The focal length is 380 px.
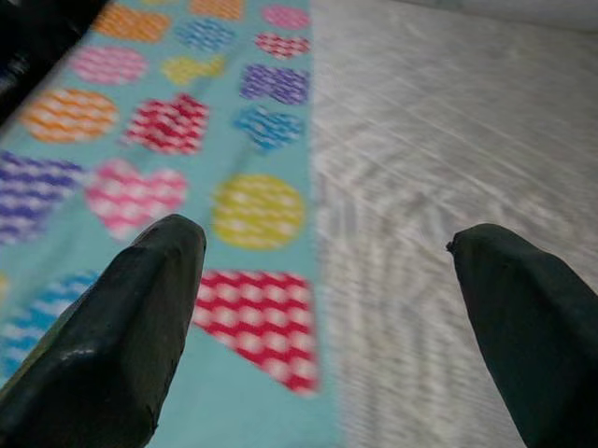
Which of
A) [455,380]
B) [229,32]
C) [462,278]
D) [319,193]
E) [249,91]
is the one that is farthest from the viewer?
[229,32]

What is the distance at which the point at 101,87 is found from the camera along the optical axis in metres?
0.445

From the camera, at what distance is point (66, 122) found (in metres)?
0.396

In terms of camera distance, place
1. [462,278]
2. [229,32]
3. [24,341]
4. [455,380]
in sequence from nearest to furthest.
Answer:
[462,278] < [24,341] < [455,380] < [229,32]

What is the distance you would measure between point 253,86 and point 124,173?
0.221m

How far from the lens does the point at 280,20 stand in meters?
0.663

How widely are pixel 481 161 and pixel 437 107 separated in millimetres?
119

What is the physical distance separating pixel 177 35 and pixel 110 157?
0.286 m

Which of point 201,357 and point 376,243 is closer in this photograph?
point 201,357

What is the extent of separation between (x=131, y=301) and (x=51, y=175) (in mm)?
354

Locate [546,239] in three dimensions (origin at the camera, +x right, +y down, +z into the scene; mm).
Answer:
(259, 17, 404)

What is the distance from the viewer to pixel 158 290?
6.8 centimetres

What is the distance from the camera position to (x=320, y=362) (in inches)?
10.84

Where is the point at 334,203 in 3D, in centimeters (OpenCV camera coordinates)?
(3.2, -2.0, 38.6)

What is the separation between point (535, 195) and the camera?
0.452 metres

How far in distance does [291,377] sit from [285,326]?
3.8 centimetres

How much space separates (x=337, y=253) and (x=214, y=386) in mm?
153

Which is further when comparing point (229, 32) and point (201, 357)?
point (229, 32)

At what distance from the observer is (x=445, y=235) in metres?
0.382

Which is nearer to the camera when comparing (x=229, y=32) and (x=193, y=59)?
(x=193, y=59)

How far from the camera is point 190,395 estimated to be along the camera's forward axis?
0.797ft

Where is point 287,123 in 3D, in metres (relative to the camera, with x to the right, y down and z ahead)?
(-0.018, -0.120, 0.459)

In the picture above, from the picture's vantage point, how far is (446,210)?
1.335ft
